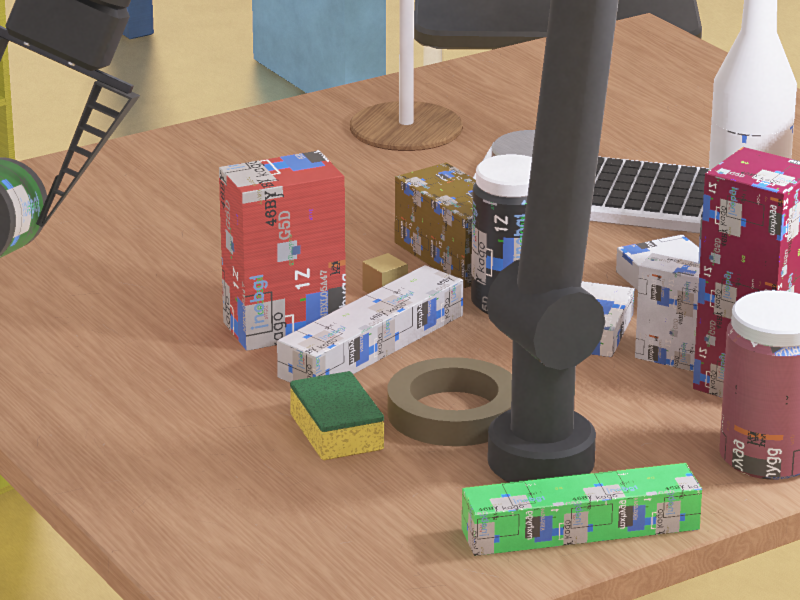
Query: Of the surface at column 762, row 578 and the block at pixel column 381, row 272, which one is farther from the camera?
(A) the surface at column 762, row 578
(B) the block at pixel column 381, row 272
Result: (A)
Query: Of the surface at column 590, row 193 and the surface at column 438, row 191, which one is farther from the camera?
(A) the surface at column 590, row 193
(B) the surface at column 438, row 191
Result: (B)
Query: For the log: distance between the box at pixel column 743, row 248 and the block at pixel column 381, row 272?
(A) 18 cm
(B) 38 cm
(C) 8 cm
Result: (B)
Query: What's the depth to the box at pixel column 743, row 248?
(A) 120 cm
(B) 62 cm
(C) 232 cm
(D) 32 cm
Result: (C)
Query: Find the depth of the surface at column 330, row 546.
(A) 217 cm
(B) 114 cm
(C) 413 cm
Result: (A)
